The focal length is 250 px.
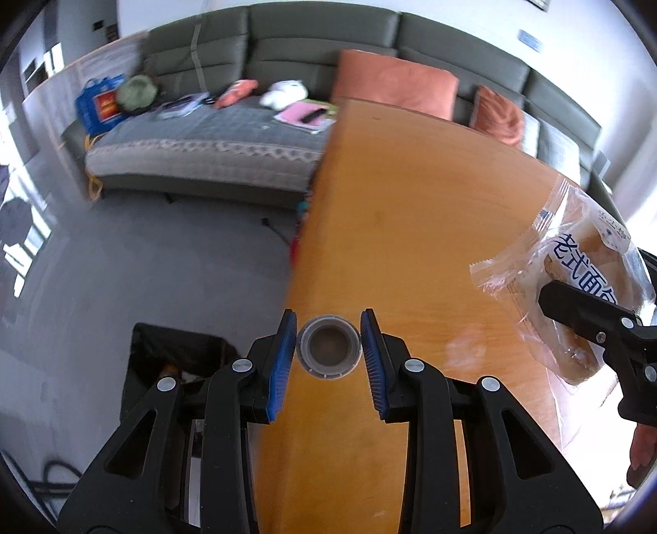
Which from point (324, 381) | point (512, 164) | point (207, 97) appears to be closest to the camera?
point (324, 381)

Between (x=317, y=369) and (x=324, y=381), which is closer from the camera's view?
(x=317, y=369)

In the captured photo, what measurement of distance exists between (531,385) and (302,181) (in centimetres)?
80.3

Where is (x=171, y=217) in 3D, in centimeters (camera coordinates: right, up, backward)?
(-79.5, 22.7, -108.2)

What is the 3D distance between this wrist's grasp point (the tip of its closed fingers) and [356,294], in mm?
73

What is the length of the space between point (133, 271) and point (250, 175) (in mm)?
712

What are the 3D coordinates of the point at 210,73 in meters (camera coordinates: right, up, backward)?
(-0.635, 1.009, -0.954)

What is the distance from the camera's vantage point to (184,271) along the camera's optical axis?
0.935 metres

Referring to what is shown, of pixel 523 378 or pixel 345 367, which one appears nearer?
pixel 345 367

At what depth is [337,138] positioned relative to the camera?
334mm

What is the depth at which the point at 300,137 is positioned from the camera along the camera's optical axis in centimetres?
78.2

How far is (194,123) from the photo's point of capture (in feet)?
2.731

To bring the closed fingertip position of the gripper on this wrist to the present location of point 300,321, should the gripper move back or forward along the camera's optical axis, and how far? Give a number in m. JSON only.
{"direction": "forward", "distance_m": 0.051}

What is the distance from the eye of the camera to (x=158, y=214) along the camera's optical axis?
3.561 feet

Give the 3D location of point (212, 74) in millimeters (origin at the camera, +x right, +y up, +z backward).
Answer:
(-627, 998, -960)

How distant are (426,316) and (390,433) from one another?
9.8 cm

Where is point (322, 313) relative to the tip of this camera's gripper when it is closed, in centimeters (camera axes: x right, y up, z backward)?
(-0.6, -0.3, -5.7)

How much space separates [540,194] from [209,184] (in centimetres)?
104.9

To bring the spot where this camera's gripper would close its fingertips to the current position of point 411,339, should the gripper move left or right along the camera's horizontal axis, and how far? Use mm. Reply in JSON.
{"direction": "right", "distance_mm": 62}

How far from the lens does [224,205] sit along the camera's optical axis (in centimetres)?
115.1

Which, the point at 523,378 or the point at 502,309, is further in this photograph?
the point at 502,309

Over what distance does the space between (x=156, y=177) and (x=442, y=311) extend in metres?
1.172

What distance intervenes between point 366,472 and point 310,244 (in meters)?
0.187

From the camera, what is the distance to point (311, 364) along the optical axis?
10.3 centimetres

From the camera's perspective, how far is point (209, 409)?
0.054m

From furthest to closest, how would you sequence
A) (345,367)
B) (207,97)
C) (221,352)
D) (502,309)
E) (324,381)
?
(207,97)
(221,352)
(502,309)
(324,381)
(345,367)

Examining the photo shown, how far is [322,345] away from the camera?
10.4cm
